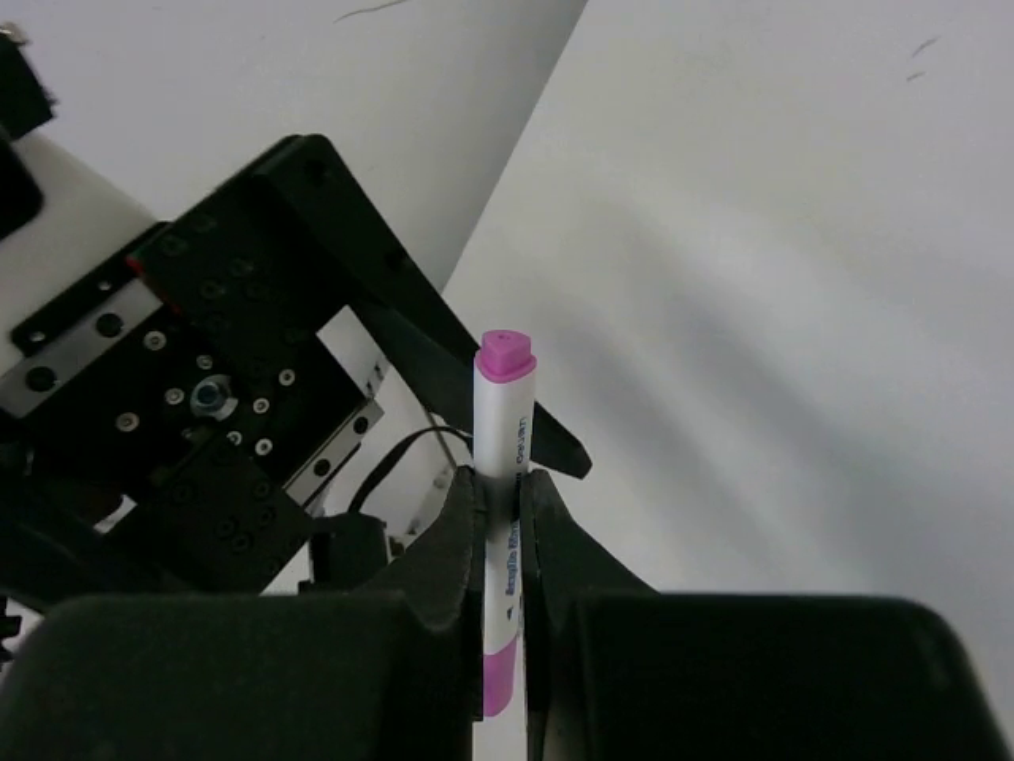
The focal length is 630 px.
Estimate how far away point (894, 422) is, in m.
0.327
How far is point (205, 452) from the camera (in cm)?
17.8
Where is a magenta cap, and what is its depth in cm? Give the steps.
Pixel: (504, 357)
Edge pixels: (477, 356), (533, 356)
Size in the image = 533 − 477 = 56 px
Actual size ≈ 1.1 cm
Distance = focal length × actual size / size in the image = 630 × 1.1 / 56 = 12.4 cm
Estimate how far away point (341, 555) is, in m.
0.503
